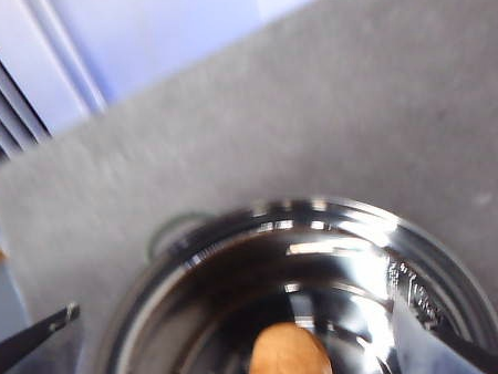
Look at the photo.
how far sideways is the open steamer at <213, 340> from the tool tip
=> left by 21 mm
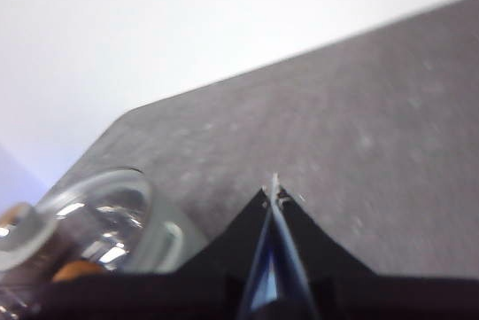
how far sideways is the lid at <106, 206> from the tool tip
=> left by 195 mm
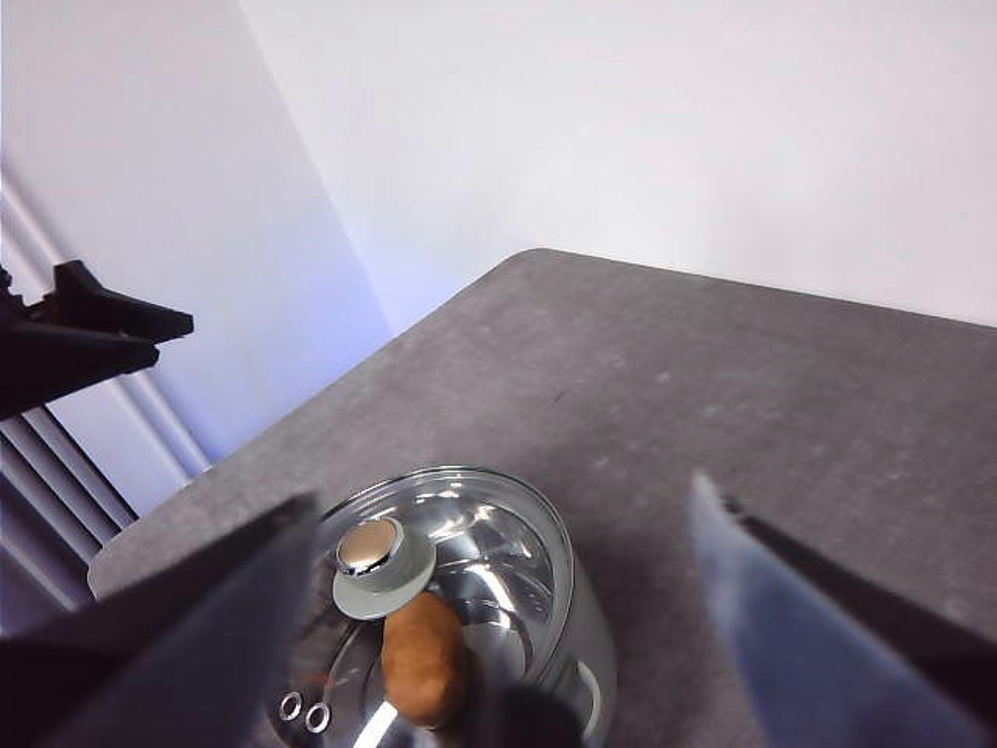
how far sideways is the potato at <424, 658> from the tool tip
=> left by 56 mm
